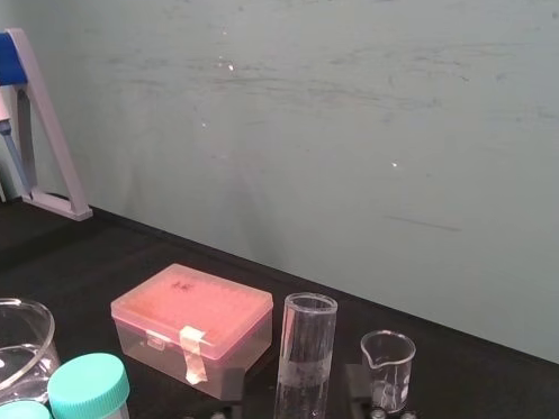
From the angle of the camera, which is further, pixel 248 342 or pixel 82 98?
pixel 82 98

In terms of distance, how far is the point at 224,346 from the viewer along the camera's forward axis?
1.076ft

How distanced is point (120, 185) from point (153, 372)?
872 millimetres

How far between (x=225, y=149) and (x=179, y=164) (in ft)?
0.508

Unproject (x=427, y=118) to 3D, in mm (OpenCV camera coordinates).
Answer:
(213, -130, 646)

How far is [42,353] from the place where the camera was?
0.221 m

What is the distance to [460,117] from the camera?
0.619 meters

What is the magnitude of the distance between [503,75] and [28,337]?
0.591 metres

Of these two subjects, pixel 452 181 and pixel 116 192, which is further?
pixel 116 192

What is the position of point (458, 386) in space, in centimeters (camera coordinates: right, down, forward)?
(14.3, 14.3, 35.0)

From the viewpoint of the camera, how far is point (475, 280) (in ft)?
2.246

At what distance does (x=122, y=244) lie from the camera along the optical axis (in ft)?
1.951

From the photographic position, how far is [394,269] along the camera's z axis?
766 millimetres

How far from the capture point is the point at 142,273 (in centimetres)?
52.1

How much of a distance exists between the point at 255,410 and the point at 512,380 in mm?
208

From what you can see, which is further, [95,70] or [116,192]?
[116,192]

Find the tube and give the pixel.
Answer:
[306,346]

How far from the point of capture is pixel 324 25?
2.261 feet
